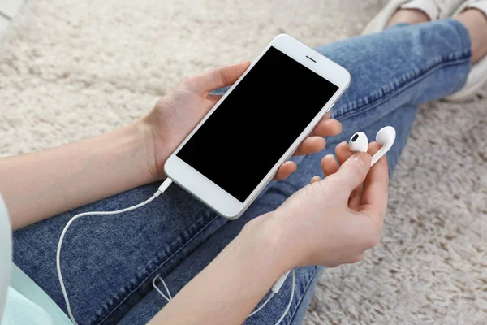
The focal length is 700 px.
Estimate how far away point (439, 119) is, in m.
0.750
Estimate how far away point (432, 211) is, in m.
0.699
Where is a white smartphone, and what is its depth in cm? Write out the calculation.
Location: (256, 126)
Endpoints: (193, 194), (321, 56)
Span in pixels = sqrt((321 - 193)^2 + (194 - 56)^2) = 188 px
Real span: about 15.3 cm
Distance from the camera = focal length * real span / span in pixels = 700 * 15.3 / 188 = 57.0 cm
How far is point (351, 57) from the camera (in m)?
0.614
